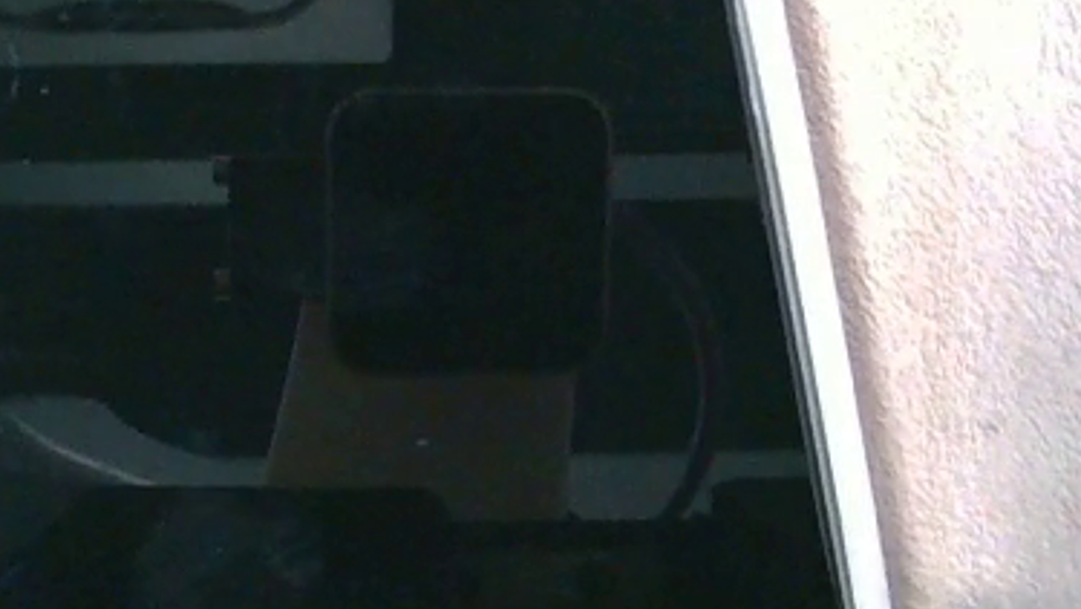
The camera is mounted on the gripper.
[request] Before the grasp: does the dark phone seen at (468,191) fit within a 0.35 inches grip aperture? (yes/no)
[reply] no
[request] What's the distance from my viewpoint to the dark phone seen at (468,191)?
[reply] 3.3 inches
